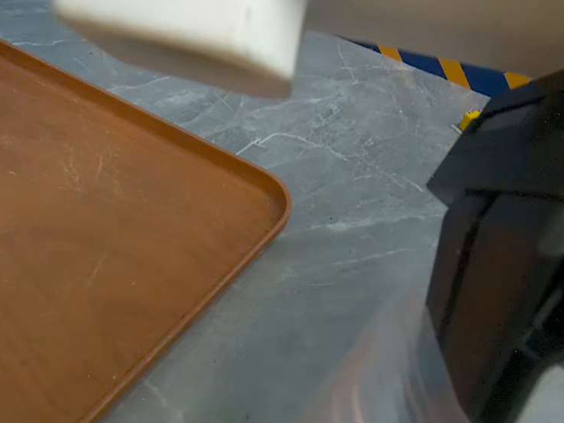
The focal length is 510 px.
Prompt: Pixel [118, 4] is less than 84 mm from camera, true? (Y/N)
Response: Y.

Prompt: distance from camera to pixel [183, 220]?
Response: 308 mm.

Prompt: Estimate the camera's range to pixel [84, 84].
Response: 392 mm.

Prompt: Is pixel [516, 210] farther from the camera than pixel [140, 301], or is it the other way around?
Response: Pixel [140, 301].

